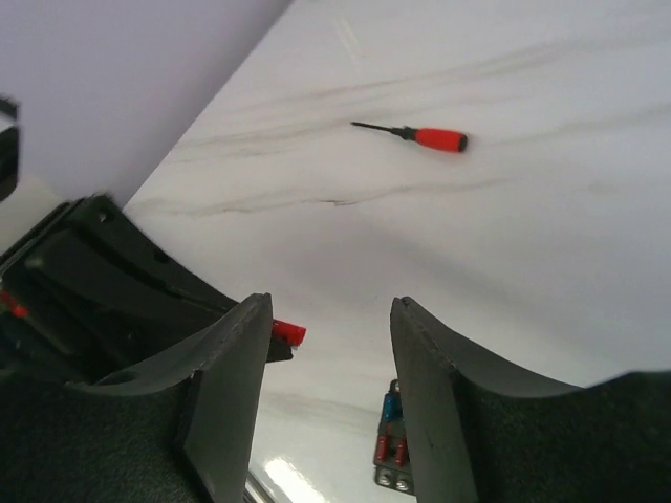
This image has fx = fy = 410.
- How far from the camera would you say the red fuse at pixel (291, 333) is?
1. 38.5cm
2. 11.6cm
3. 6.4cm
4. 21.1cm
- 4. 21.1cm
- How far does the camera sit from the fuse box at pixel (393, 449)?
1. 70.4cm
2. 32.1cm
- 2. 32.1cm
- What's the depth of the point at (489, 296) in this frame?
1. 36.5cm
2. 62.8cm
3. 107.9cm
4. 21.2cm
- 1. 36.5cm
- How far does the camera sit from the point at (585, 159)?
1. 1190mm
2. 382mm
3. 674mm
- 2. 382mm
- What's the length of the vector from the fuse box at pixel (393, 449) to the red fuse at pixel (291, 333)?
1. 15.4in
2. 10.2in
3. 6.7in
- 3. 6.7in
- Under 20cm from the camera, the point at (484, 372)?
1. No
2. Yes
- 2. Yes
